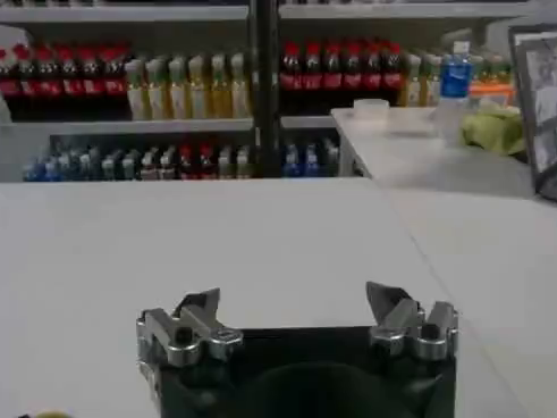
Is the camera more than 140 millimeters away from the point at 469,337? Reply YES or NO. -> YES.
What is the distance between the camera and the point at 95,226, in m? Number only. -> 0.505
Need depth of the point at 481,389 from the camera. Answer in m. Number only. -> 0.269
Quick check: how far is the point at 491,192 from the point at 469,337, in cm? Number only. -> 35.6
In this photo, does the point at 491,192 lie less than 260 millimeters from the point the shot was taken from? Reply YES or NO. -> NO.
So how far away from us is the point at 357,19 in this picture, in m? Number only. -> 1.481
